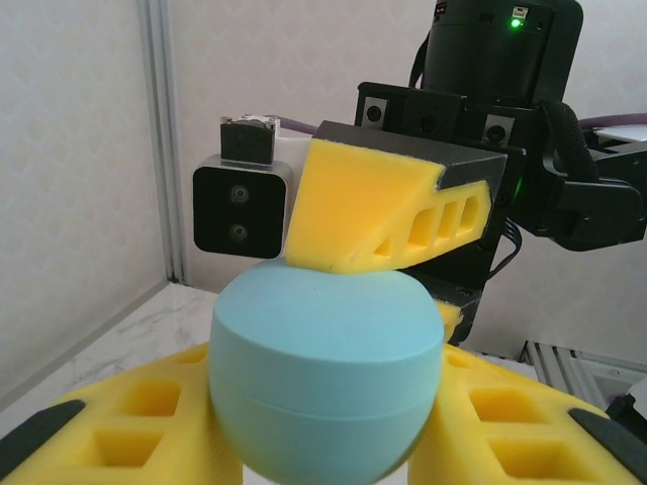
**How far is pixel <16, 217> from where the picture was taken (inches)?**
about 20.3 in

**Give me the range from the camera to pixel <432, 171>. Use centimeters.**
about 8.6 cm

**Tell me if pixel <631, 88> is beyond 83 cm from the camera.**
no

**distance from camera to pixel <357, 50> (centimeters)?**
about 61.4 cm

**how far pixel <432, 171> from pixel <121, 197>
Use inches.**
about 28.4 in

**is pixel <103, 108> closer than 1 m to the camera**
yes

